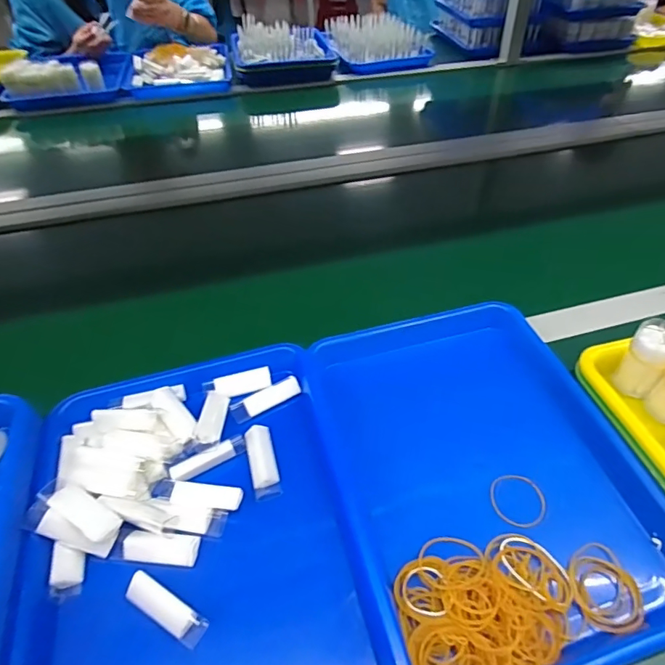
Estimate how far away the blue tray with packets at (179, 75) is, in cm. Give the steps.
Edge pixels: (130, 79), (231, 71)
Actual span ≈ 25.2 cm
Span in the image = sqrt((231 - 130)^2 + (79 - 71)^2) = 101 px
Focal length ≈ 460 px
Depth = focal length * actual span / span in the image = 460 * 25.2 / 101 = 114.8 cm
